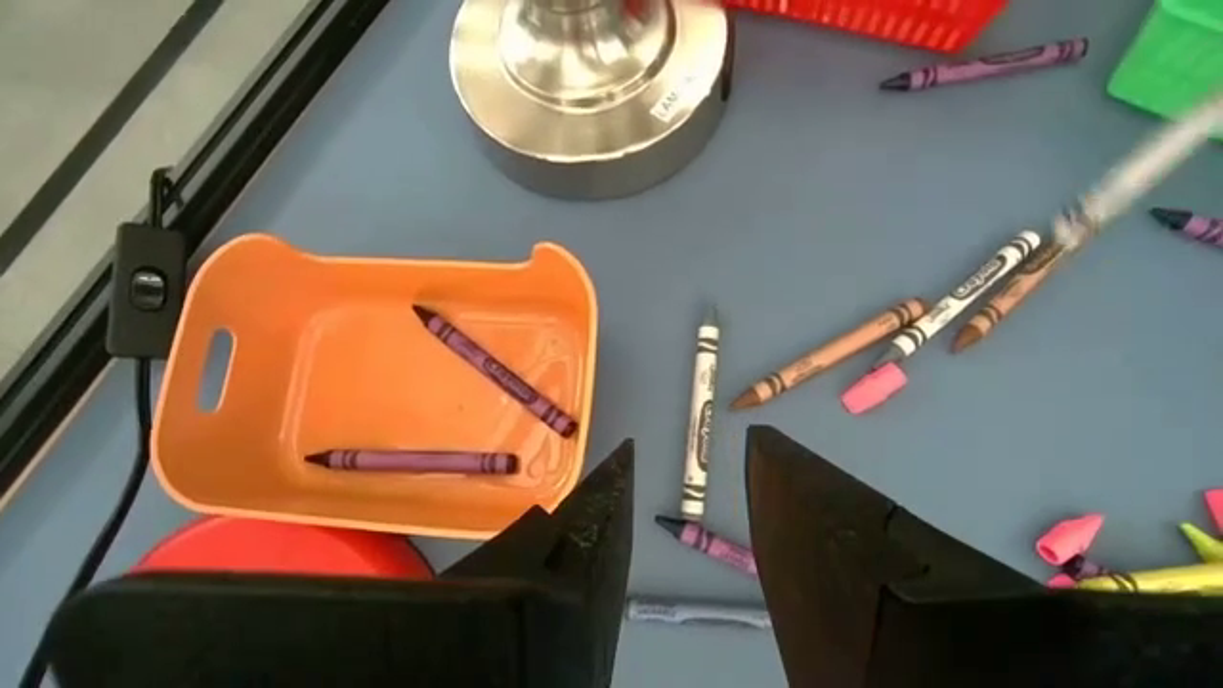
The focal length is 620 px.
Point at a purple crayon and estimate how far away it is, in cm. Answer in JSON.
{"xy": [1059, 54], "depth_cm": 27.8}
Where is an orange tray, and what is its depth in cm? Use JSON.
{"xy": [346, 381], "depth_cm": 27.6}
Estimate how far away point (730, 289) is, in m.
0.273
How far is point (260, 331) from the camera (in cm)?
25.8
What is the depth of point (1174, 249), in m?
0.258
